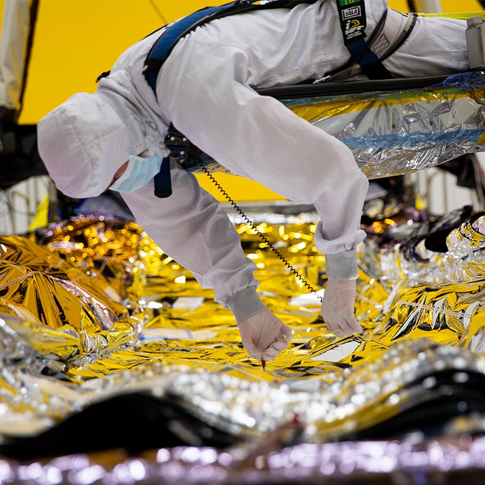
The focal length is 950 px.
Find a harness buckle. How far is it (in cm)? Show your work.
Position in the image: (177, 143)
Opposite edges: (170, 127), (182, 156)
Span in pixels = sqrt((182 - 170)^2 + (156 - 127)^2) = 31 px
Actual span: about 6.6 cm
Depth = focal length * actual span / span in pixels = 950 * 6.6 / 31 = 202.3 cm
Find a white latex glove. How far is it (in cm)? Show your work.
Position in the image: (340, 307)
Opposite edges: (338, 279), (342, 336)
Span in pixels = sqrt((342 - 338)^2 + (336 - 279)^2) = 57 px
Actual span: about 12.1 cm
Depth = focal length * actual span / span in pixels = 950 * 12.1 / 57 = 201.7 cm
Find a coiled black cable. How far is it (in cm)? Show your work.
Position in the image: (259, 233)
Opposite edges: (199, 161), (321, 301)
Span in pixels = sqrt((321 - 199)^2 + (301 - 161)^2) = 186 px
Actual span: about 43.5 cm
Depth = focal length * actual span / span in pixels = 950 * 43.5 / 186 = 222.2 cm
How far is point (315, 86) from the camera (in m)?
1.99
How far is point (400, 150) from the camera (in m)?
2.09
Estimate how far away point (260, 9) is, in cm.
201.2
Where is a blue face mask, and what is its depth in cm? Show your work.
Position in the image: (137, 173)
Opposite edges: (111, 190), (159, 156)
Span in pixels = sqrt((159 - 111)^2 + (190 - 156)^2) = 59 px
Actual span: about 12.2 cm
Depth = focal length * actual span / span in pixels = 950 * 12.2 / 59 = 196.4 cm
